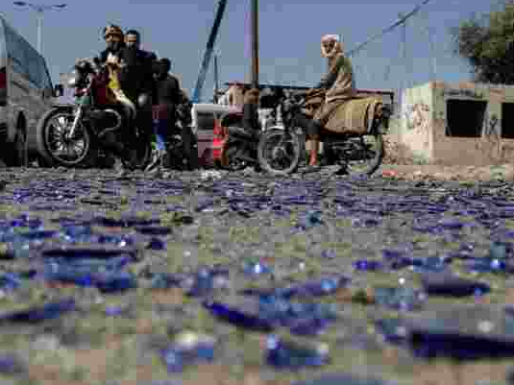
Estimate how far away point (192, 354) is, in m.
1.267
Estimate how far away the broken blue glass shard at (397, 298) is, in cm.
176.6
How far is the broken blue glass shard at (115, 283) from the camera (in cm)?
180.2
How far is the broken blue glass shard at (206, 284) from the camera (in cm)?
189.0
